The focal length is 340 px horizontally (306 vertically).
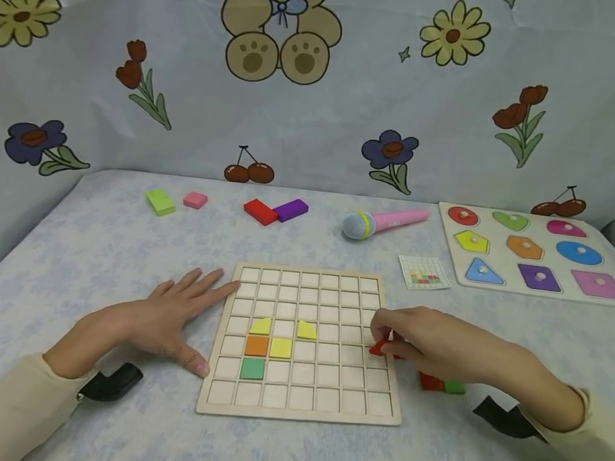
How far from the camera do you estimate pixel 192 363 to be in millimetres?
400

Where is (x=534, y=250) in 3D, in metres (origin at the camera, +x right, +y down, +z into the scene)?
(0.398, 0.038, 0.587)

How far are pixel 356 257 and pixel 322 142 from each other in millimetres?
238

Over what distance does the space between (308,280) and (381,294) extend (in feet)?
0.361

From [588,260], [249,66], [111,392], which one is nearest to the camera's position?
[111,392]

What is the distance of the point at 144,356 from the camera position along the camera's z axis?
16.56 inches

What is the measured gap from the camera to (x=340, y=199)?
2.175ft

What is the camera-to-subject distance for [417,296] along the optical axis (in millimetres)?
510

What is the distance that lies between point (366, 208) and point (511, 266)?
26.7cm

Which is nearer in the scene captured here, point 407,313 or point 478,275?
point 407,313

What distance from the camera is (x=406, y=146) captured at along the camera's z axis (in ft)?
1.953

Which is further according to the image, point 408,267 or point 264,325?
point 408,267

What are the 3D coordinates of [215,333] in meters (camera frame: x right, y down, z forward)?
(-0.116, 0.145, 0.439)

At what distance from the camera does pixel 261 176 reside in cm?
68.2

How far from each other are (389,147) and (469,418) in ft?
1.485

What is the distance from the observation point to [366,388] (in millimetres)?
399

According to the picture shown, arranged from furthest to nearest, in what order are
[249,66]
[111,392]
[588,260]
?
[588,260] → [249,66] → [111,392]

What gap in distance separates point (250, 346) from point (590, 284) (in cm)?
54.1

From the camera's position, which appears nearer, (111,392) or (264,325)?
(111,392)

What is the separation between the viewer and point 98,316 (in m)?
0.344

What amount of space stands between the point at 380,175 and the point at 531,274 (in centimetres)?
31.5

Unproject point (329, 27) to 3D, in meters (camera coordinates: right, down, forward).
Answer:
(0.031, -0.322, 0.482)

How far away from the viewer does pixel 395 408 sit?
38.5cm
